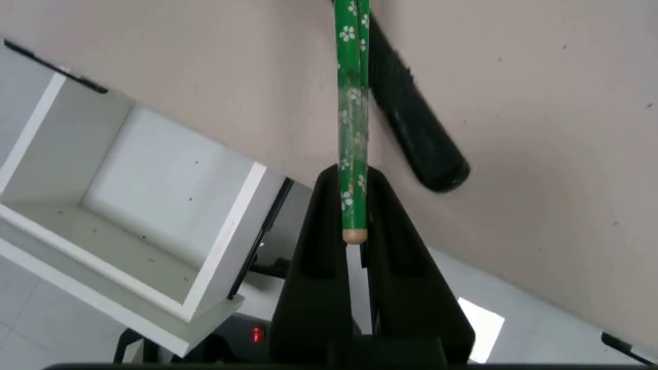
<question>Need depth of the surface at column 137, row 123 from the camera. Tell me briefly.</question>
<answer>Maybe 0.571 metres.</answer>
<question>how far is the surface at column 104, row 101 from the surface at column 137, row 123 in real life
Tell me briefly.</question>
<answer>Straight line: 0.062 metres.</answer>
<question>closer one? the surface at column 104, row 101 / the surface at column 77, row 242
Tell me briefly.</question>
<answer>The surface at column 77, row 242, I think.</answer>
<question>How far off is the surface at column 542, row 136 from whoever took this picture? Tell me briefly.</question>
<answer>Estimated at 0.135 metres.</answer>
